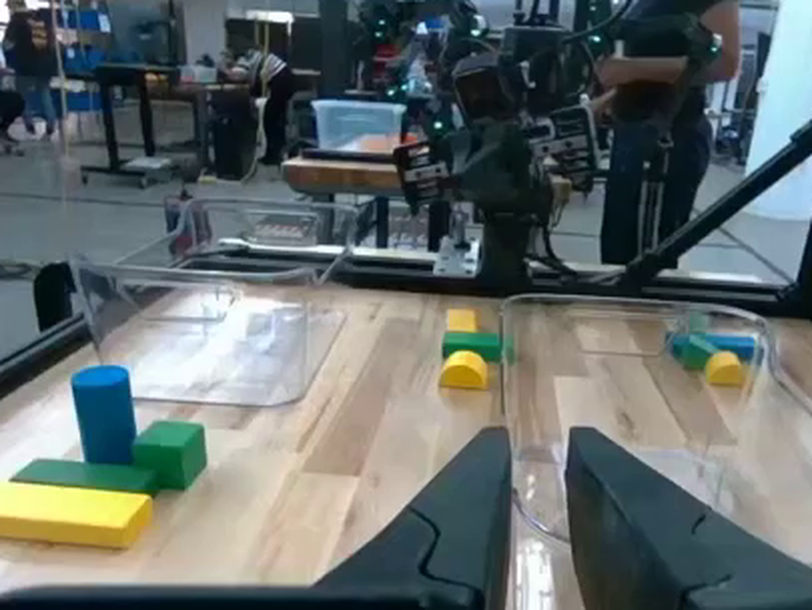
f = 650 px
Guess the length of the blue block near x=101, y=382.
57 millimetres.
I want to know how far the yellow block near x=37, y=512 is from the camera.
329 millimetres.
The blue block near x=101, y=382 is how far from the camera?
368 millimetres.
